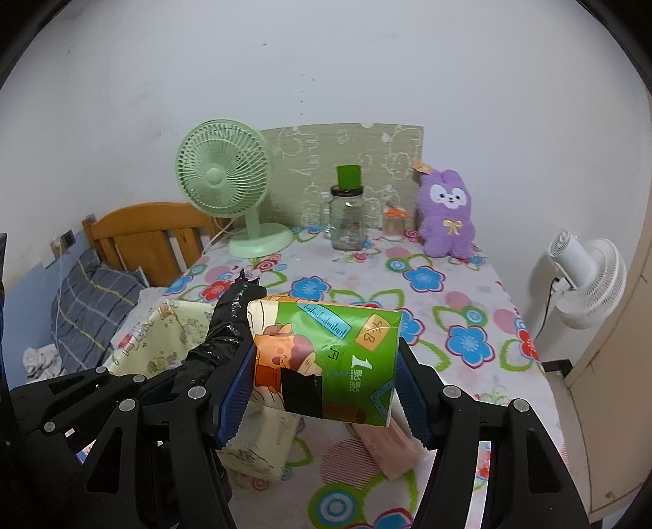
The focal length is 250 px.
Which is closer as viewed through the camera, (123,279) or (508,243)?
(508,243)

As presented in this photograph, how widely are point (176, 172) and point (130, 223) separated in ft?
1.890

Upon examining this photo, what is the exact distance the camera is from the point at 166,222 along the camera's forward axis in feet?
2.454

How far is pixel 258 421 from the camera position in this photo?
15.7 cm

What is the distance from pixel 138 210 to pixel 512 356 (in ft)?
3.772

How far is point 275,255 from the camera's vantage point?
1.896 feet

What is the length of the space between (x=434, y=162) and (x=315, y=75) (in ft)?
1.228

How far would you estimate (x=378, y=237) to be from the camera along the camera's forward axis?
62.3 centimetres

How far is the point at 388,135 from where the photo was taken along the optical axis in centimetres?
53.2

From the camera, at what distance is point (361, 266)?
1.674ft

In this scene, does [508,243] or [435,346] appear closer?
[435,346]

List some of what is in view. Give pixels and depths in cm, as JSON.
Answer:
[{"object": "green desk fan", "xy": [228, 182], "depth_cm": 43.6}, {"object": "purple plush bunny", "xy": [446, 219], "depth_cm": 49.5}, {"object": "black roll", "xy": [228, 329], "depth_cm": 14.7}, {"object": "flowered tablecloth", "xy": [427, 309], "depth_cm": 38.8}, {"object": "pink cloth", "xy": [387, 447], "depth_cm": 19.9}, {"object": "green tissue pack", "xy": [326, 357], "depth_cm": 10.0}]

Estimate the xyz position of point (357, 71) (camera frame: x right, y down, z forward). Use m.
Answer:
(0.080, -0.502, 0.447)

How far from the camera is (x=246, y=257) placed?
577 mm

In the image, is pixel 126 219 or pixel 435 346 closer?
pixel 435 346

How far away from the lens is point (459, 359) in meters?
0.298

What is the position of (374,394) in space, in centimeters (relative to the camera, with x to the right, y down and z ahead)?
(2.1, 4.8, 9.6)

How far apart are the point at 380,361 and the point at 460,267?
47.5 centimetres
